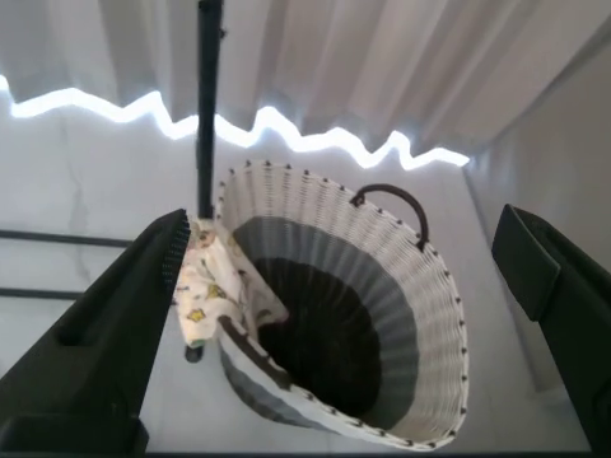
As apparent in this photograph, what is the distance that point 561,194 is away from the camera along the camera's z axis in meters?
1.115

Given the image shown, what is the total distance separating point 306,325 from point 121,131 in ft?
2.559

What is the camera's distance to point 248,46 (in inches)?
41.19

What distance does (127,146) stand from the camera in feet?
3.797

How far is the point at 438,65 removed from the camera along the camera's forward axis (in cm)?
112.2

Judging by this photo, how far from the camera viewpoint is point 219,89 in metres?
1.159

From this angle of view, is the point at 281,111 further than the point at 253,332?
Yes

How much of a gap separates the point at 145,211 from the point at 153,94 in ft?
1.171

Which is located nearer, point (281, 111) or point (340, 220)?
point (340, 220)

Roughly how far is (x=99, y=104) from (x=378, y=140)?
0.854m

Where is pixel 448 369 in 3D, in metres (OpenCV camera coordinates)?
(0.220, 0.216, 0.623)

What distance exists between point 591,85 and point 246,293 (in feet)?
3.484

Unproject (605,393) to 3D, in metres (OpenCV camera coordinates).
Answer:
(0.092, 0.050, 0.122)

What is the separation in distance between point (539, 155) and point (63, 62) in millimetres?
1350

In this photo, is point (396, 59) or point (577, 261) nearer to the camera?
point (577, 261)

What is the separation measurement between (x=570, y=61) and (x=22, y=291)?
1475 millimetres

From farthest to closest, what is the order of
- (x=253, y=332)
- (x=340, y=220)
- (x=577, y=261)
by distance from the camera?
(x=340, y=220) → (x=253, y=332) → (x=577, y=261)

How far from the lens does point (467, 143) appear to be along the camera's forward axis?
1.376 metres

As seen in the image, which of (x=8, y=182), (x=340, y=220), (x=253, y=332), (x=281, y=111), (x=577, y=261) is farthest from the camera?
(x=281, y=111)

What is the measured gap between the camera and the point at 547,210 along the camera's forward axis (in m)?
1.152

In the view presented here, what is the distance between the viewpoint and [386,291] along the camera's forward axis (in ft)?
2.620

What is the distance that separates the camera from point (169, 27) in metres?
0.971

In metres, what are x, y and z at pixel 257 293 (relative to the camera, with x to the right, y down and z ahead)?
(-0.073, 0.097, 0.625)
